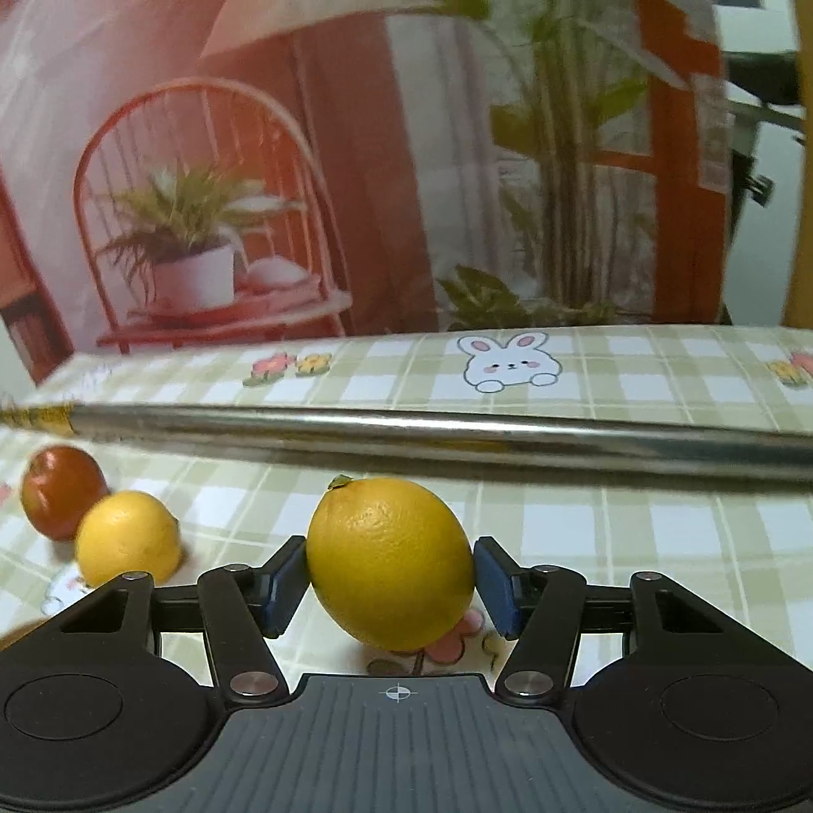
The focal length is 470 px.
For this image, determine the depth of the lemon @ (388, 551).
0.112 m
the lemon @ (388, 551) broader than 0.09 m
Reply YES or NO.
NO
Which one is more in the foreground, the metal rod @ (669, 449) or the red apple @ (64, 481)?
The metal rod
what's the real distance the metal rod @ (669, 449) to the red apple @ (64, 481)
0.354 m
